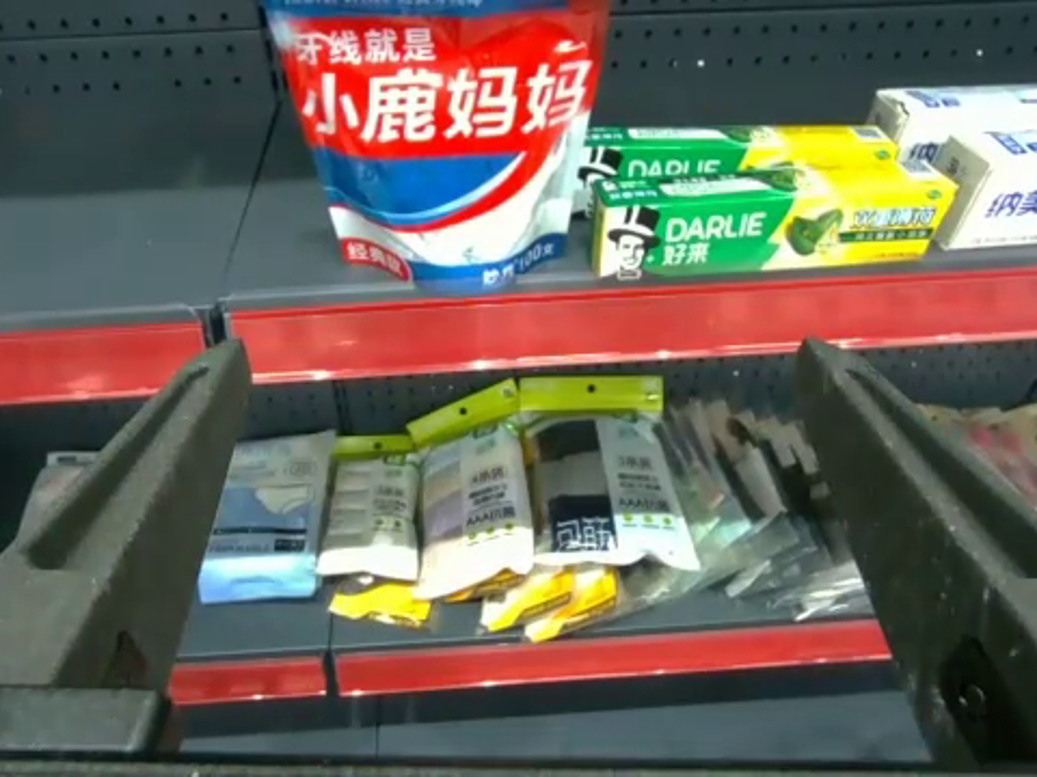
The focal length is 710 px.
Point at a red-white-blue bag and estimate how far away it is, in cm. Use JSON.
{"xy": [443, 85], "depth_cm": 31.0}
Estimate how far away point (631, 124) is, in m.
0.549
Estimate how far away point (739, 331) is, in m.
0.393
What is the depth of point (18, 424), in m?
0.821
